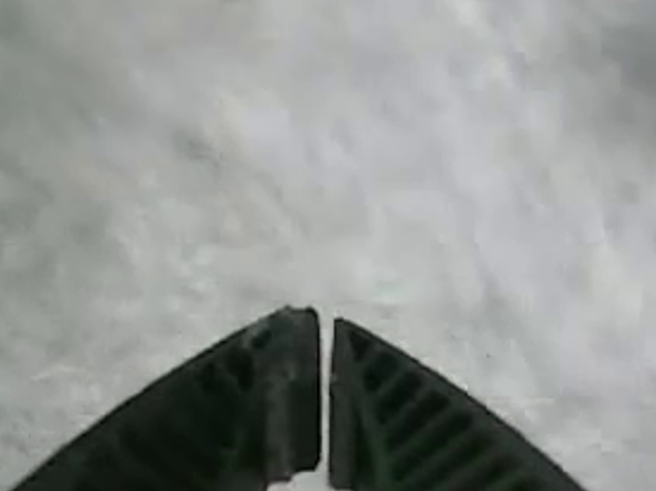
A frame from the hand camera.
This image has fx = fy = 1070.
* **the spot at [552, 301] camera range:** 19.8 cm
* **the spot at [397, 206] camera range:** 19.0 cm
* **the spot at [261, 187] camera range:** 19.0 cm
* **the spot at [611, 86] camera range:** 17.3 cm
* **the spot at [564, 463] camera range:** 21.9 cm
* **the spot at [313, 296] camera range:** 20.2 cm
